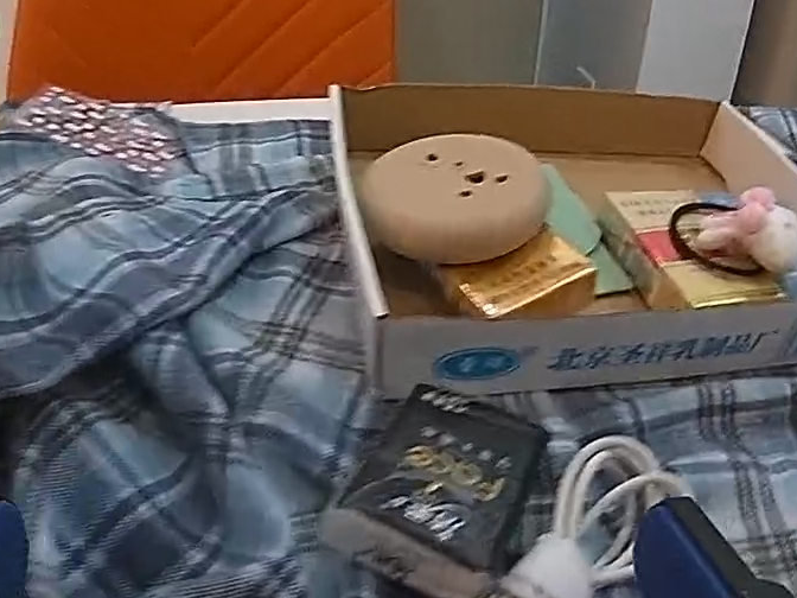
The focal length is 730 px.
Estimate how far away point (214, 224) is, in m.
0.32
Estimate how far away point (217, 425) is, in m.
0.22
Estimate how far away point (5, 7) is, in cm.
141.0
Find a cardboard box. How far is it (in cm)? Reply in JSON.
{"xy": [609, 141], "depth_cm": 39.4}
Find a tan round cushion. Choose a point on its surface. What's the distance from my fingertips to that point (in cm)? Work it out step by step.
Where the fingertips would meet: pixel (324, 479), depth ≈ 13.1 cm
Tan round cushion: pixel (450, 196), depth ≈ 29.0 cm
Forward = object depth - fingertip depth = 29.0 - 13.1 = 15.9 cm
Right of the fingertips ≈ 5.1 cm
Down from the fingertips ≈ -7.2 cm
Straight-line distance = √(forward² + right² + down²) = √(15.9² + 5.1² + (-7.2)²) = 18.2 cm
